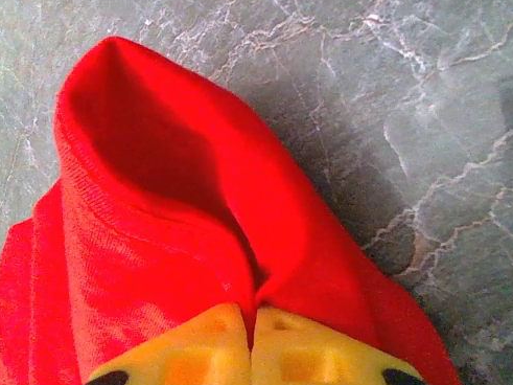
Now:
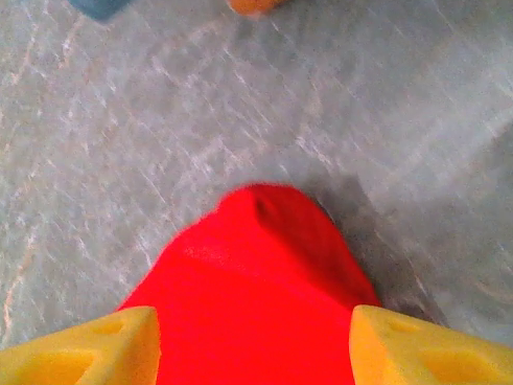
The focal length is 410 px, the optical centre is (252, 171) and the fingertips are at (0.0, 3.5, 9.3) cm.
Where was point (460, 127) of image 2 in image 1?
out of view
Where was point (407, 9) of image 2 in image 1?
out of view
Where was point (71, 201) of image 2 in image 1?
[19, 86]
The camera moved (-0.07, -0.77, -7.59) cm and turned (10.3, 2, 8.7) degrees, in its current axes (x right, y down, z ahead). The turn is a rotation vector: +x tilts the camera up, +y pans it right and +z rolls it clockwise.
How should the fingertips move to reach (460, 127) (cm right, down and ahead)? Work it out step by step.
In image 1: out of view, so can't triangulate
Estimated depth ≈ 13.8 cm
Right of the camera = (x - centre x) × depth / focal length = (460 - 252) × 13.8 / 410 = 7.0 cm
Down from the camera = (y - centre y) × depth / focal length = (127 - 171) × 13.8 / 410 = -1.5 cm
From the fingertips = (right, down, depth) - fingertips = (7.0, -1.5, 13.8) - (0.0, 3.5, 9.3) = (7.0, -5.0, 4.5) cm
Between the fingers? no
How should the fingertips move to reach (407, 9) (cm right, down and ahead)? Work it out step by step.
In image 1: out of view, so can't triangulate
Estimated depth ≈ 14.6 cm
Right of the camera = (x - centre x) × depth / focal length = (407 - 252) × 14.6 / 410 = 5.5 cm
Down from the camera = (y - centre y) × depth / focal length = (9 - 171) × 14.6 / 410 = -5.8 cm
From the fingertips = (right, down, depth) - fingertips = (5.5, -5.8, 14.6) - (0.0, 3.5, 9.3) = (5.5, -9.3, 5.3) cm
Between the fingers? no
